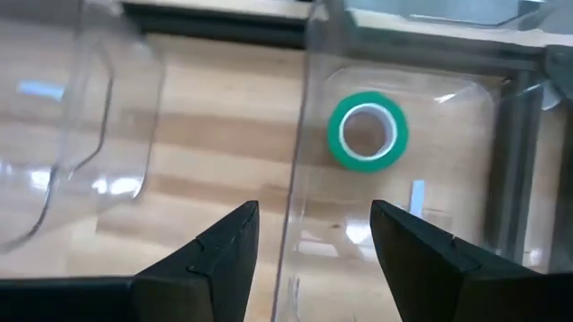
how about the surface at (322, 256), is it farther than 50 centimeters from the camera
No.
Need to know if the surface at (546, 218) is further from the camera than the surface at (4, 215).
No.
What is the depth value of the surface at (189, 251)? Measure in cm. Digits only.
6.7
